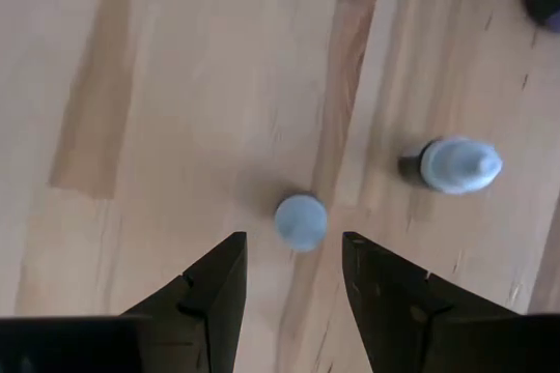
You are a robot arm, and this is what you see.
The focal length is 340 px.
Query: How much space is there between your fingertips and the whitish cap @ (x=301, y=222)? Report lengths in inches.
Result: Approximately 0.5 inches.
